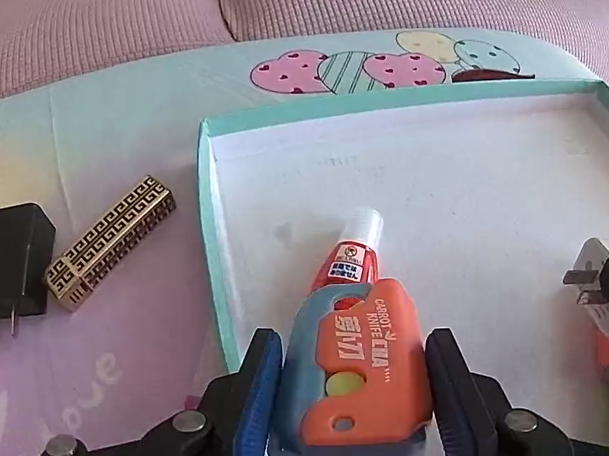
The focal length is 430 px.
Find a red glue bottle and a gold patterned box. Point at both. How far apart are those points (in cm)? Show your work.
Red glue bottle: at (352, 262), depth ≈ 18.3 cm
Gold patterned box: at (75, 275), depth ≈ 17.3 cm
Offset across the image ≈ 13.0 cm
Depth offset = 18.3 - 17.3 = 1.0 cm
Distance = √(offset across the image² + depth offset²) = √(13.0² + 1.0²) = 13.0 cm
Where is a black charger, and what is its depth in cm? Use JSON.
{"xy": [13, 252], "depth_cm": 16.3}
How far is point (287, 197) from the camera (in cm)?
22.5
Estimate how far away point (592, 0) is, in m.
0.538
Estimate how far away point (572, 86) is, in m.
0.276
